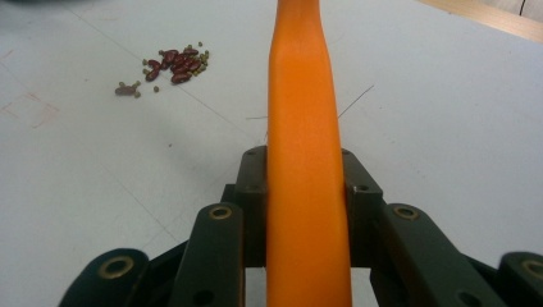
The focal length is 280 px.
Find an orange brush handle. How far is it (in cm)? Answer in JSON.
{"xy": [307, 264], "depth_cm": 7.1}
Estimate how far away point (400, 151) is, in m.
0.219
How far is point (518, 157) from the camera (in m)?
0.217
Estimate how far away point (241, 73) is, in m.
0.267
